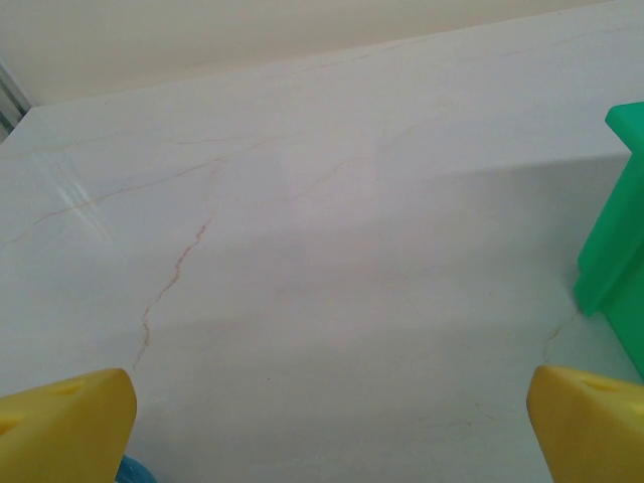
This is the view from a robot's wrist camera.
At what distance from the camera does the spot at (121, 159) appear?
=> 31.1 cm
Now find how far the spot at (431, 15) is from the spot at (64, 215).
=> 38.1 cm
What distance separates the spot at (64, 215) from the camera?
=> 27.0 cm
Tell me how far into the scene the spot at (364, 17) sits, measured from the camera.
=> 39.6 cm
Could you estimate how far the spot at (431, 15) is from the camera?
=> 40.0 cm
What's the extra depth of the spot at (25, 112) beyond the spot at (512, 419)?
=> 28.2 cm
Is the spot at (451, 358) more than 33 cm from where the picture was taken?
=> no
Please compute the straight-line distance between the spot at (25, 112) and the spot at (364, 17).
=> 37.9 cm
